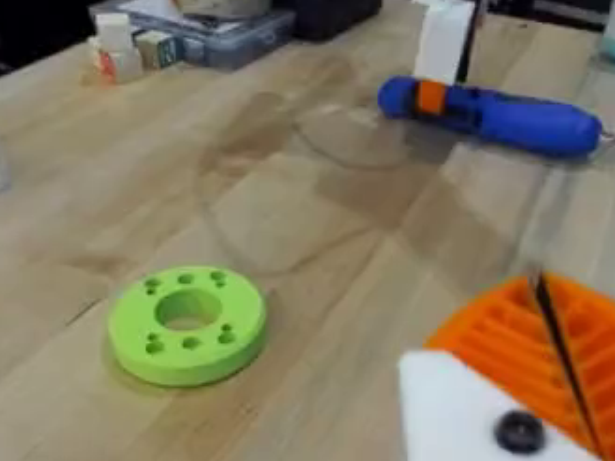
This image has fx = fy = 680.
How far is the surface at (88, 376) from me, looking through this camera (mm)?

383 millimetres.

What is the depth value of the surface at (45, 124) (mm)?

637 millimetres.

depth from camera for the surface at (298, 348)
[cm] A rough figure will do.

40 centimetres.

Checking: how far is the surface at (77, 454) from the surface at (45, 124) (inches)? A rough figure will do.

15 inches.

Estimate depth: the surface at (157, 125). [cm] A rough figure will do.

64 centimetres.

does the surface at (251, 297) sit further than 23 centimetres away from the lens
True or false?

True.

